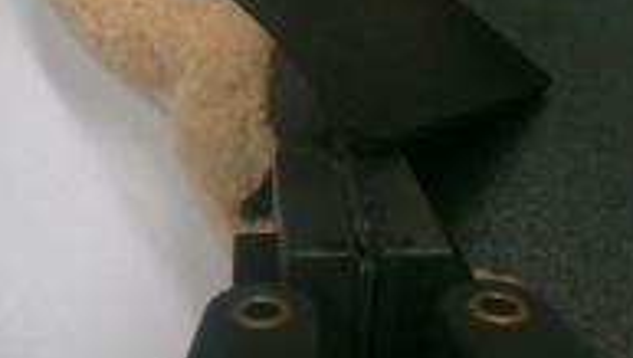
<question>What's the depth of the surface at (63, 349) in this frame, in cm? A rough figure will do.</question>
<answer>16 centimetres</answer>
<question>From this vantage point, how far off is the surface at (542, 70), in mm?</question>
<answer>140 millimetres</answer>
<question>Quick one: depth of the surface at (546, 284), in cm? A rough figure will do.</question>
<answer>11 centimetres</answer>
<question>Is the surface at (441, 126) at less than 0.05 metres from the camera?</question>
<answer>no</answer>
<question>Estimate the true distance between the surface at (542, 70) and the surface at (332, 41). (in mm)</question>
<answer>43 millimetres</answer>
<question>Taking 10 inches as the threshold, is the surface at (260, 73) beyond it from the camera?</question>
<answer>no</answer>
